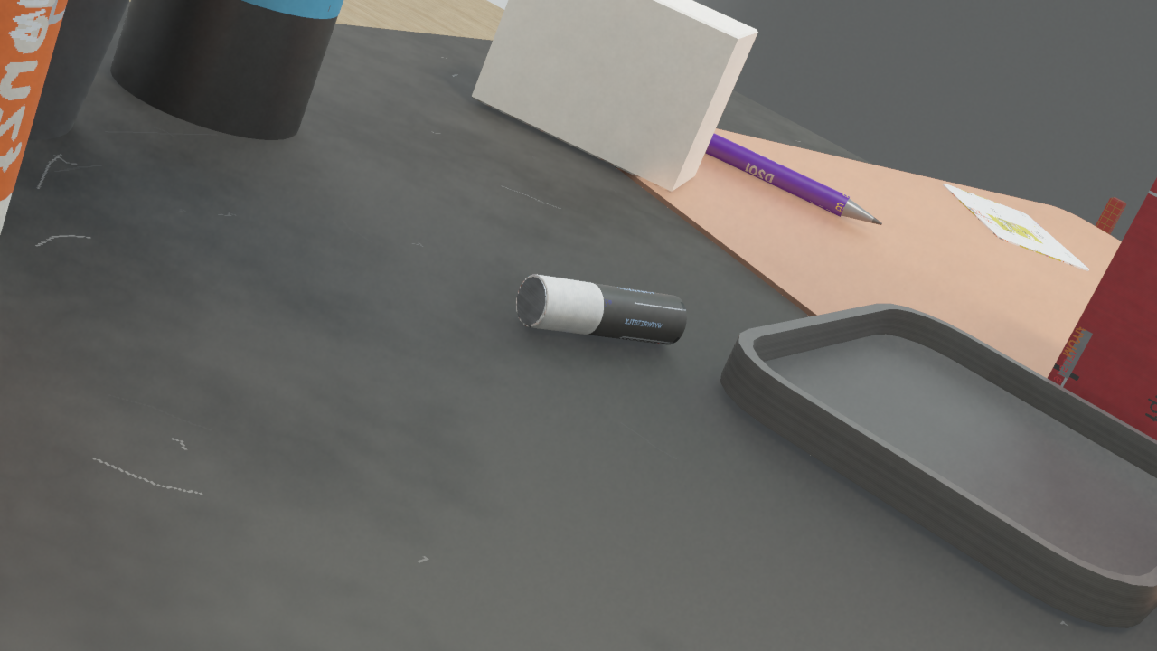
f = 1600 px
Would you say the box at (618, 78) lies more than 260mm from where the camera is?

Yes.

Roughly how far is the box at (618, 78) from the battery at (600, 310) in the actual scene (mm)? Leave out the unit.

198

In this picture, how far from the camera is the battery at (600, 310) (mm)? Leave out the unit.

432

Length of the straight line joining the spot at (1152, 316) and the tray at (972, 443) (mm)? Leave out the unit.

89

